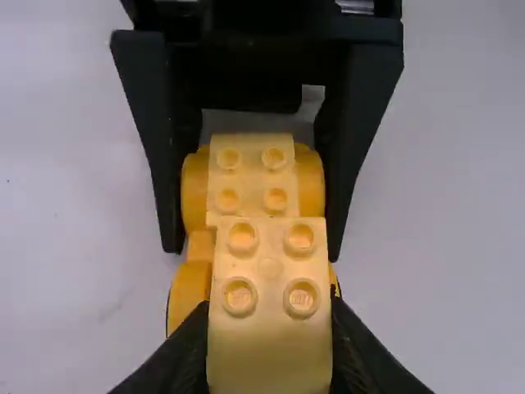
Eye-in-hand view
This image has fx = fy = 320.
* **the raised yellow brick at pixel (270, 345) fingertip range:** 0.016 meters
